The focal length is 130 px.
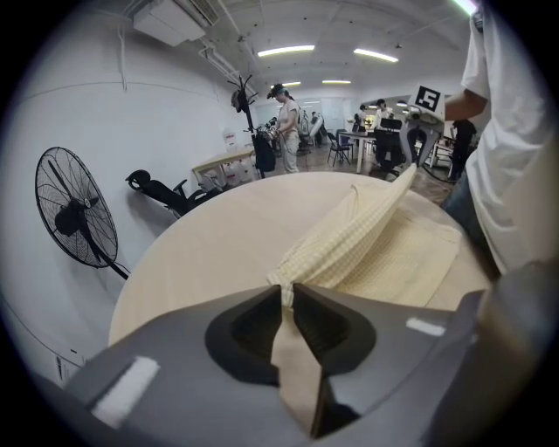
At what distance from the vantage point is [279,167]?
361.4 centimetres

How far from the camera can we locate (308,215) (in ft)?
1.111

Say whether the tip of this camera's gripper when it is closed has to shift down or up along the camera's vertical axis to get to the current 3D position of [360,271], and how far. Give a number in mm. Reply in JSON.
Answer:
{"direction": "down", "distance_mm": 26}

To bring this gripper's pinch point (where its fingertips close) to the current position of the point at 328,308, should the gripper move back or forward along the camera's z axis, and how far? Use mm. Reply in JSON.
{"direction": "back", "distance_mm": 42}

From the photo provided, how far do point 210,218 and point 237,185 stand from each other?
2663 millimetres

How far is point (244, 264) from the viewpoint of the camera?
25.0 cm

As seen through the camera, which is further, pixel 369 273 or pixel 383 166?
pixel 383 166

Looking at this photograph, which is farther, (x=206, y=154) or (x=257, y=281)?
(x=206, y=154)

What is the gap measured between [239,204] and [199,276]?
0.279 meters

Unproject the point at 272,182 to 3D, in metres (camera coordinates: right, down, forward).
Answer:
(-0.051, -0.177, 0.575)

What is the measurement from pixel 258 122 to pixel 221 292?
6124 mm

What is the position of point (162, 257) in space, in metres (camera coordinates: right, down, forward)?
(-0.349, 0.107, 0.294)

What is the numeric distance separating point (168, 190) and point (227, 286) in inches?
46.61

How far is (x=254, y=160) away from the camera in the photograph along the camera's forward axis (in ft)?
5.949

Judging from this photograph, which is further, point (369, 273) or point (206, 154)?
point (206, 154)

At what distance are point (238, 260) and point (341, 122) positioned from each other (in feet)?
20.404

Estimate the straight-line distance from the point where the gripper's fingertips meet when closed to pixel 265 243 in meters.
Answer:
0.183

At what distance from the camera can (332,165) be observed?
3091mm

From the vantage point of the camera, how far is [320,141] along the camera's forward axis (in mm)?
4830

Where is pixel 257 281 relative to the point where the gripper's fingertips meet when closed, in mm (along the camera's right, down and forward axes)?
(-53, 52, 104)

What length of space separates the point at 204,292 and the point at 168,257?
19.7cm

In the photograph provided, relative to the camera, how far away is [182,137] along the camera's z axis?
4.857 ft

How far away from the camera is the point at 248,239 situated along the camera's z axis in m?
0.305

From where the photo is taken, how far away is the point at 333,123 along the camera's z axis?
14.371 feet

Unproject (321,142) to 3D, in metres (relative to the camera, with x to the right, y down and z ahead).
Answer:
(1.592, -3.256, 4.850)

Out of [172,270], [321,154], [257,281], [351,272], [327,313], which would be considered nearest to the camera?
[327,313]

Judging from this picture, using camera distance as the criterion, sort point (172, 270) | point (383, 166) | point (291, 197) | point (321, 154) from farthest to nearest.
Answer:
point (321, 154) → point (383, 166) → point (291, 197) → point (172, 270)
